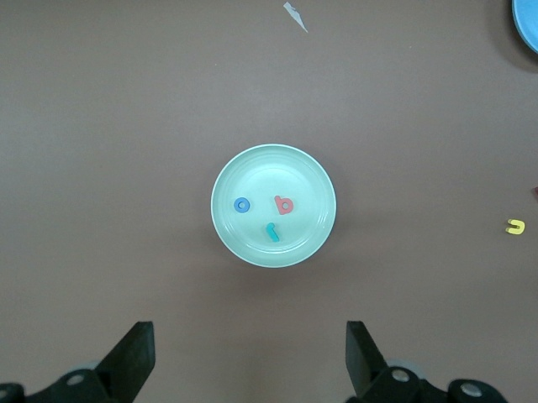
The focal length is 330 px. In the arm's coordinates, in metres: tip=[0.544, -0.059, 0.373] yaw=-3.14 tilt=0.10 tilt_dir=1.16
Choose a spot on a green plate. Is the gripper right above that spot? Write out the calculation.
Green plate: pixel (273, 199)
Going straight down, the gripper lands at: (274, 203)
Gap right in the picture ≈ -0.001 m
Gap up in the picture ≈ 0.006 m
Picture right, in the arm's axes = (cos(yaw), sin(yaw)) = (cos(-3.14), sin(-3.14)) = (-1.000, -0.002)
Picture up, in the arm's axes = (-sin(yaw), cos(yaw)) = (0.002, -1.000)
Move = gap right * picture right + gap up * picture up = -0.001 * (-1.000, -0.002) + 0.006 * (0.002, -1.000) = (0.001, -0.006) m
New position = tip + move = (0.544, -0.059) + (0.001, -0.006) = (0.545, -0.065) m
Distance to move = sqrt(0.001^2 + (-0.006)^2) = 0.006 m
Lined up (within 0.02 m)? 0.006 < 0.02, so yes
